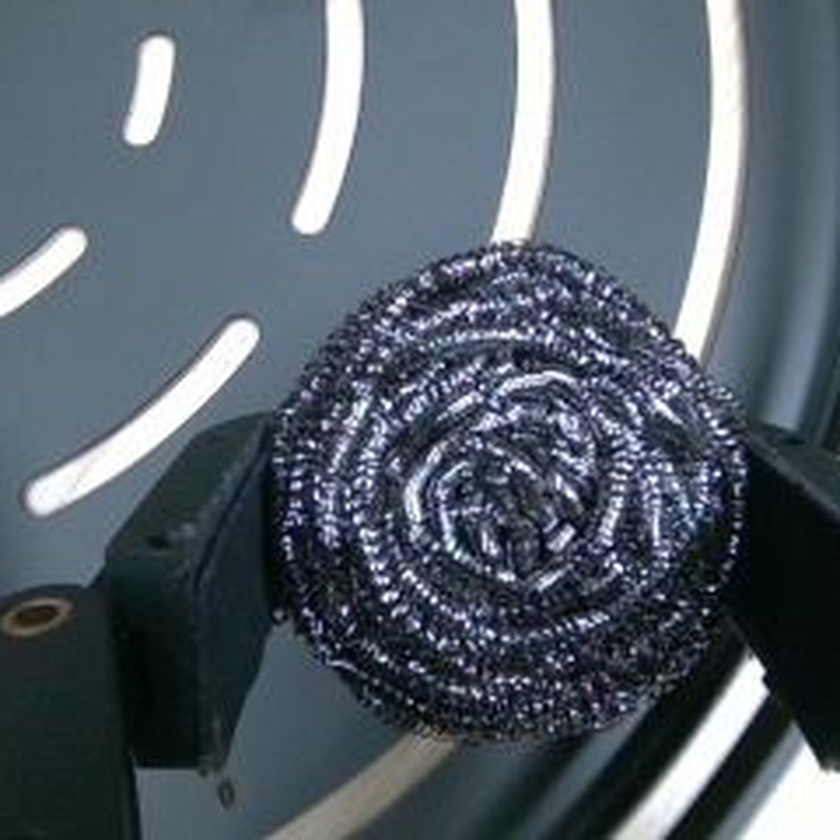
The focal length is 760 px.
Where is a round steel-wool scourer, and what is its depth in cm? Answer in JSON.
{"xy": [512, 463], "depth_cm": 6.9}
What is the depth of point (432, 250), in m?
0.155
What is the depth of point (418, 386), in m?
0.072
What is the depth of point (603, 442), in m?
0.070
